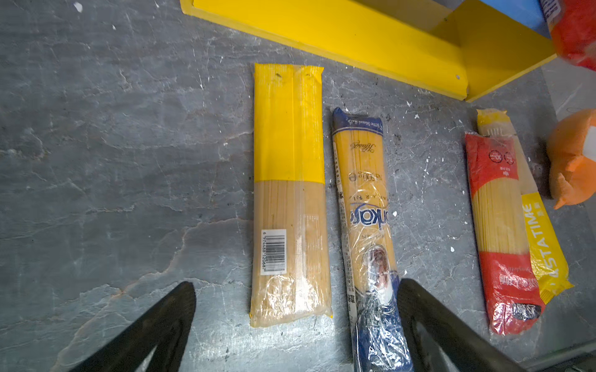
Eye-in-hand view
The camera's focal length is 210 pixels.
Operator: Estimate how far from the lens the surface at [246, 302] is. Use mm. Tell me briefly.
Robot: The distance from the camera to the surface at [246, 302] is 205 mm.
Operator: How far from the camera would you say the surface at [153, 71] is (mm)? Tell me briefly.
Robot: The distance from the camera to the surface at [153, 71] is 223 mm.
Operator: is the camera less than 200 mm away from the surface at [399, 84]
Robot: no
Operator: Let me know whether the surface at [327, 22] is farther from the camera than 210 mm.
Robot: yes
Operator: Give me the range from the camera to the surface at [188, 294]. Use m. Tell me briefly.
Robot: The surface at [188, 294] lies at roughly 0.090 m from the camera.
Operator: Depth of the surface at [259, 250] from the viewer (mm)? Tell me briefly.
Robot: From the lens, the surface at [259, 250] is about 198 mm away.
